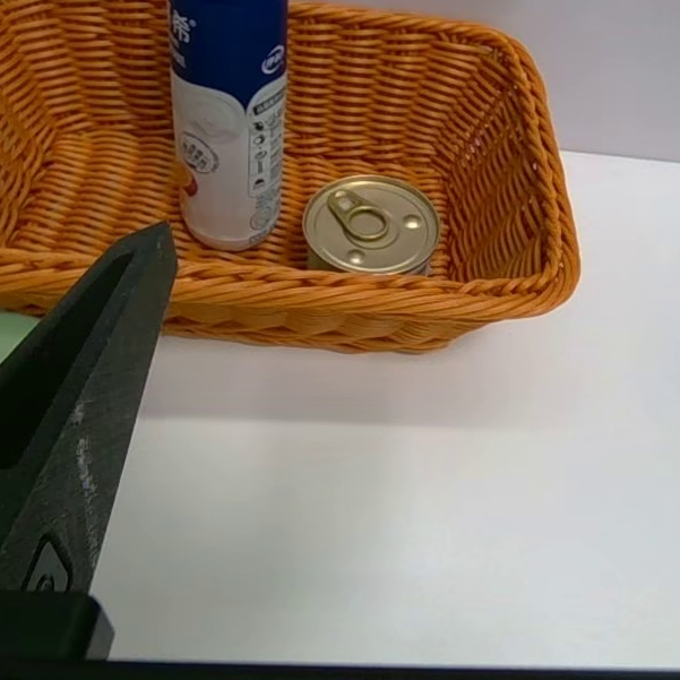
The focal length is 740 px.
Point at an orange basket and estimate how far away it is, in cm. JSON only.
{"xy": [7, 163], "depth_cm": 37.3}
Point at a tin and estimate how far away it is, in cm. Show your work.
Location: (369, 217)
Endpoints: (303, 225), (439, 225)
Size in pixels = 439 - 303 = 136 px
Physical size: about 6.6 cm
Depth = focal length * physical size / size in pixels = 740 * 6.6 / 136 = 35.9 cm
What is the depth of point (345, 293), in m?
0.285
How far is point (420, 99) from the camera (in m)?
0.423
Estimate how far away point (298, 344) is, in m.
0.371
